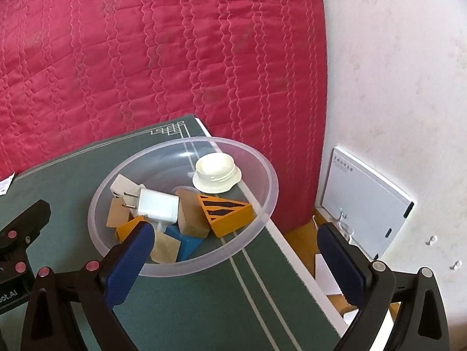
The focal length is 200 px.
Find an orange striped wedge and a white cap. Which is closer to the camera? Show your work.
Orange striped wedge: at (228, 213), depth ≈ 17.7 cm
White cap: at (216, 172), depth ≈ 24.7 cm
Compare the depths: 17.7 < 24.7
Closer: orange striped wedge
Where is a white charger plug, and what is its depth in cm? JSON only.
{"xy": [156, 205], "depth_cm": 18.5}
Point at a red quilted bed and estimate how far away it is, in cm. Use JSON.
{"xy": [137, 42], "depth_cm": 38.7}
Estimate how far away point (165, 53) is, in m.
0.431
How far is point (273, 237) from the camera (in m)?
0.188
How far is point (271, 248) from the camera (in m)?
0.177
